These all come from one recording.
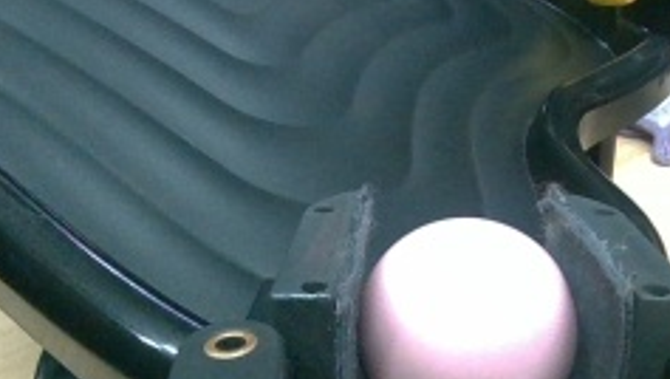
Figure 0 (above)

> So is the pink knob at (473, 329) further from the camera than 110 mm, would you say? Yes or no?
No
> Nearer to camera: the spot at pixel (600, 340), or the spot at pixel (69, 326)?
The spot at pixel (600, 340)
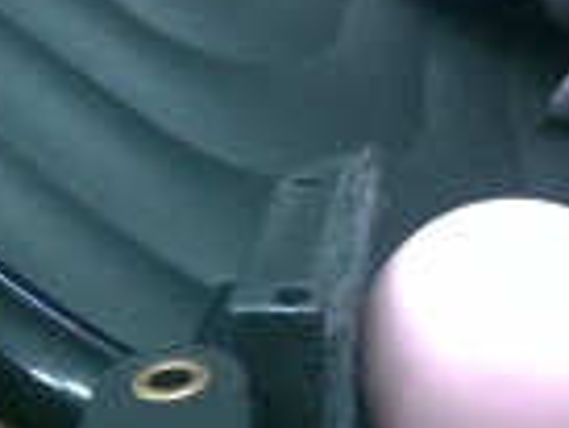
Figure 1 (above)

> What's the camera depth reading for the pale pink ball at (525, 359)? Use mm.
About 82 mm
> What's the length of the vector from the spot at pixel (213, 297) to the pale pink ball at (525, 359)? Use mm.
About 46 mm
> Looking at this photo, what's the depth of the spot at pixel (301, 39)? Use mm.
About 179 mm
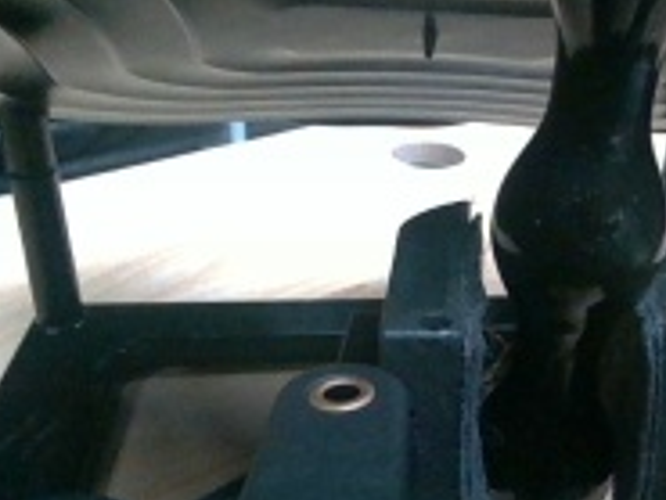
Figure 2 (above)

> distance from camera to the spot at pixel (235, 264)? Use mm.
About 393 mm
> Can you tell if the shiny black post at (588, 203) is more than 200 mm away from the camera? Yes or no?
No
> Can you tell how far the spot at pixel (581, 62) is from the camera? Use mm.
About 70 mm
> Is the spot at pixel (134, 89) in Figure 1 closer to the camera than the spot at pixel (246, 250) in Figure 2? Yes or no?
Yes
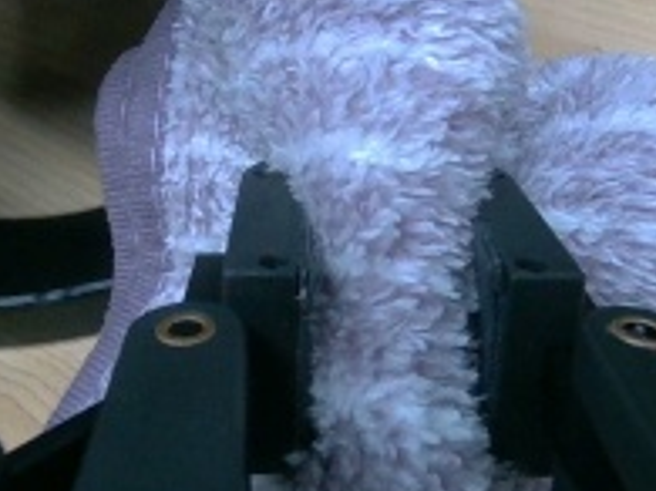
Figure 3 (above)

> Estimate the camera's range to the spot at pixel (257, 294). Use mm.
About 77 mm
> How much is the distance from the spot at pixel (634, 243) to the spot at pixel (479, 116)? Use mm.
About 33 mm
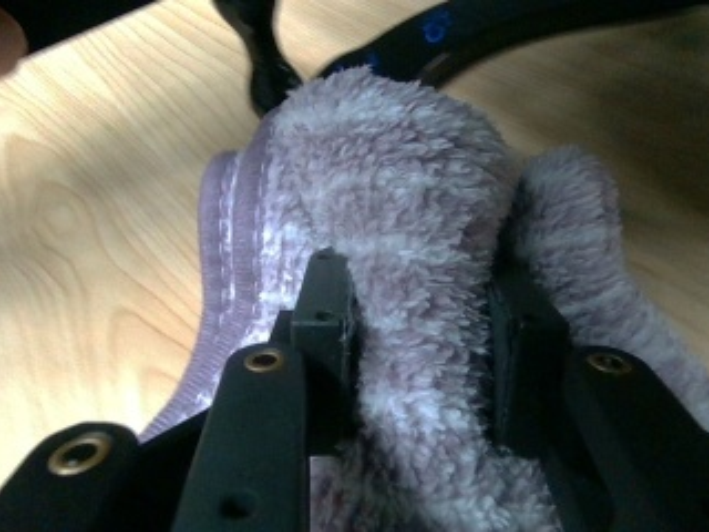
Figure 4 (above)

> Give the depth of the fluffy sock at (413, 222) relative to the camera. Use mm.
About 90 mm
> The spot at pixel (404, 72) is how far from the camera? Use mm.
About 208 mm
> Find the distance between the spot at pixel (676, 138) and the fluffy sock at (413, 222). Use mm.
About 132 mm
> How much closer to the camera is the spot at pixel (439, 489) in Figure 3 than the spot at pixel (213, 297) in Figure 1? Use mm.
32 mm
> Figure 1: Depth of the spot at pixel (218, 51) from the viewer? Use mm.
About 170 mm
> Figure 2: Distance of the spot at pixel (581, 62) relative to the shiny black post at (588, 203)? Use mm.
About 14 mm
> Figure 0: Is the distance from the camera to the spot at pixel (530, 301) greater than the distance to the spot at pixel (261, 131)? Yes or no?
No
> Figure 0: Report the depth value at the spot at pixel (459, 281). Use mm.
About 87 mm
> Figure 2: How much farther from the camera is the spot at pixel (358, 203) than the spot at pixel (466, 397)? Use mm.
About 374 mm
